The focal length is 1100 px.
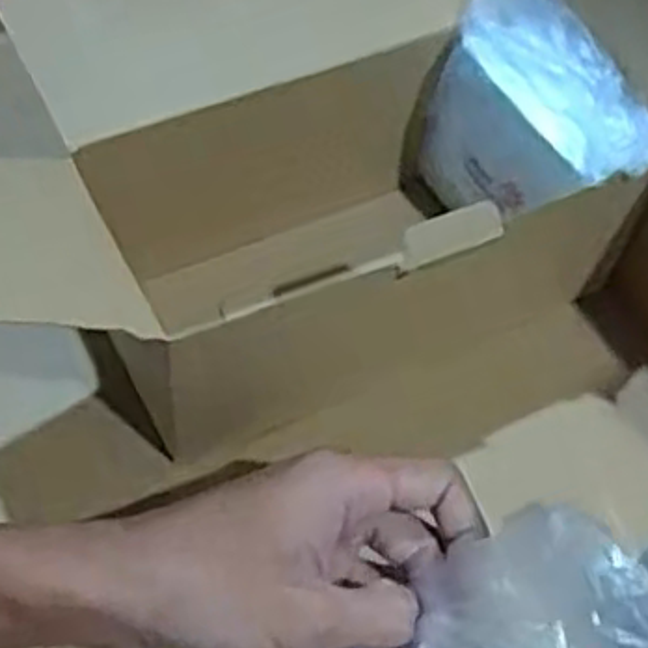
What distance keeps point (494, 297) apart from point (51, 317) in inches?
8.78

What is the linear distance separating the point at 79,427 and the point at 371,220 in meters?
0.172

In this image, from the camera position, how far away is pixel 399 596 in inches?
14.20

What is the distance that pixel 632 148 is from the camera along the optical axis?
1.365ft

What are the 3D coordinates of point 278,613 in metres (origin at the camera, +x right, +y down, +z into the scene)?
(-0.015, 0.092, 0.347)

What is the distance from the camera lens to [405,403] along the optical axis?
479 mm

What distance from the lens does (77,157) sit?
1.306 feet

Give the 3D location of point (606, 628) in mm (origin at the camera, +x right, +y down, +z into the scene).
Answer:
(88, 95, 340)

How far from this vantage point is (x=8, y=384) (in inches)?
18.00

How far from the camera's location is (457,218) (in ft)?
1.289

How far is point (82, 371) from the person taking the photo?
1.515ft

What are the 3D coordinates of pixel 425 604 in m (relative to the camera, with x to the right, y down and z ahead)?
(0.036, 0.099, 0.386)

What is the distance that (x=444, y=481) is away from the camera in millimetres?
387

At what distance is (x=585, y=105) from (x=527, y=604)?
0.193 m

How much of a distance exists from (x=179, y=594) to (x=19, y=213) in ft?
0.438

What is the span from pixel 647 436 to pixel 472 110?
6.31 inches

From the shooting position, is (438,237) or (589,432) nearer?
(438,237)

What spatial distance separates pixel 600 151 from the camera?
41.9 cm

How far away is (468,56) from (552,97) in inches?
1.52
